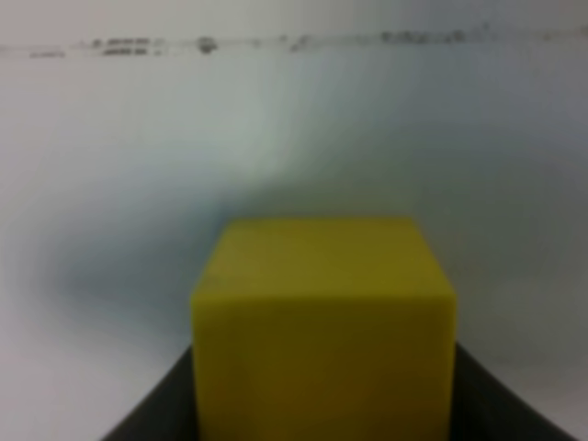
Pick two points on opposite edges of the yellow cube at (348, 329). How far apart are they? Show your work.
True size ≈ 4.3 cm
Edge pixels: (192, 329), (455, 329)
Size in the image = 455 − 192 = 263 px
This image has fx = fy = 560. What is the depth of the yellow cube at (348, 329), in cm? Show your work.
Distance = focal length × true size ÷ size in the image = 560 × 4.3 ÷ 263 = 9.2 cm
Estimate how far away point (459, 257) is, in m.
0.121
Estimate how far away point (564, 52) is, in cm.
10.8
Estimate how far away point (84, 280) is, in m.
0.130
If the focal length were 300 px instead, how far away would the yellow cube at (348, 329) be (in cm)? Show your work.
Distance = focal length × true size ÷ size in the image = 300 × 4.3 ÷ 263 = 4.9 cm
